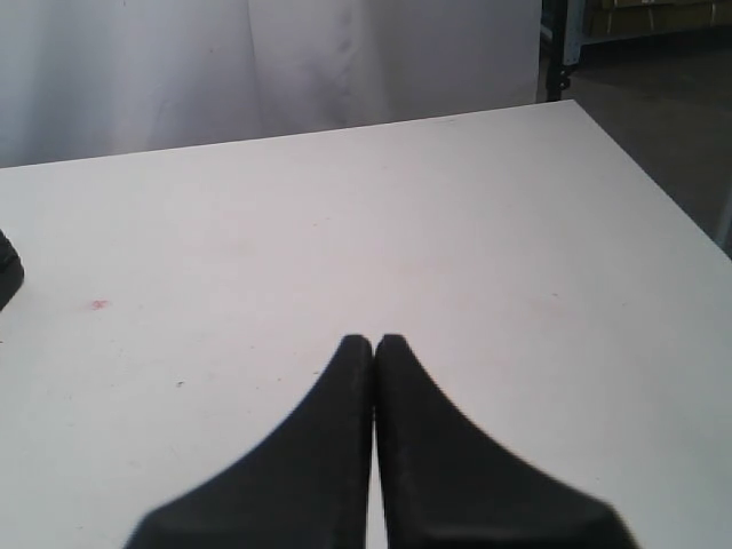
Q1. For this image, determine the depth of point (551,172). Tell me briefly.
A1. Looks like 53.1 centimeters.

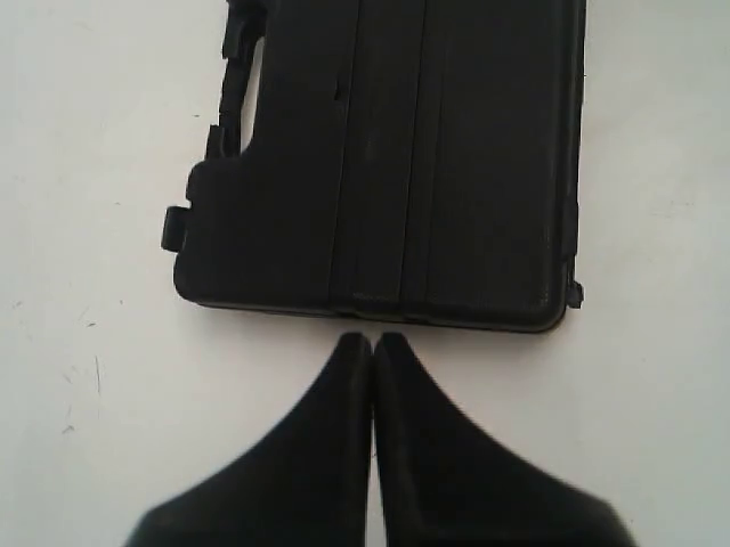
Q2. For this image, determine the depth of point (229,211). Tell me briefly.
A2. Looks like 31.7 centimeters.

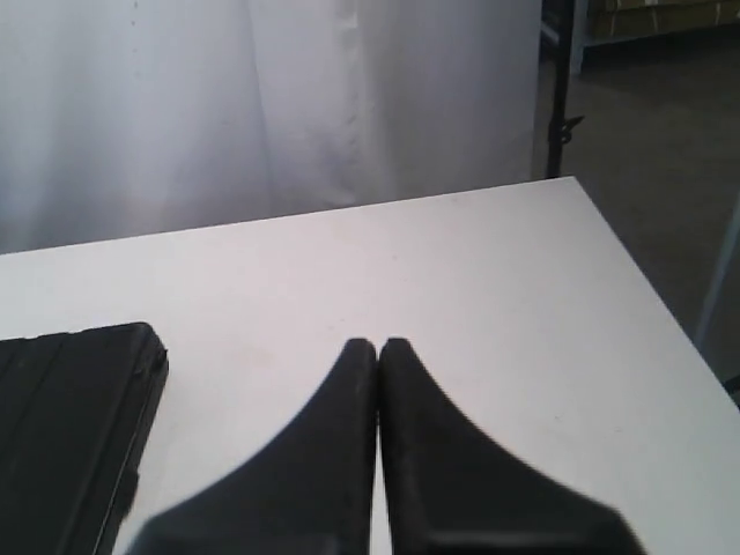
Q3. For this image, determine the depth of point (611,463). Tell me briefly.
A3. Looks like 39.9 centimeters.

